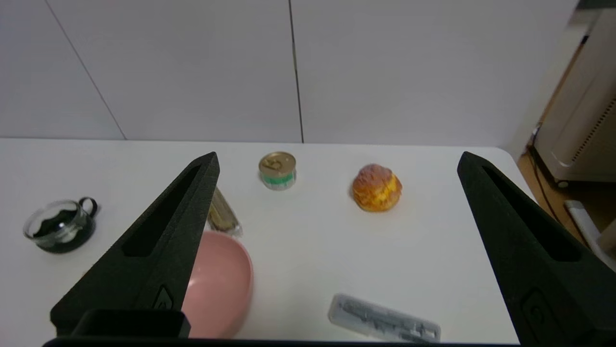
Measured from the camera, is the spot at pixel x=589, y=224 farther than the spot at pixel x=207, y=311?
Answer: yes
If I'm looking through this camera, how far away is the spot at pixel x=194, y=154?
Answer: 64.2 centimeters
Depth to the spot at pixel x=257, y=166, please.
Answer: 60.4 centimeters
which of the spot at pixel x=457, y=328 and the spot at pixel x=278, y=52 does the camera see from farther away
Answer: the spot at pixel x=278, y=52
At what distance from the camera does the spot at pixel x=45, y=65 appear?
Answer: 58.8 centimeters
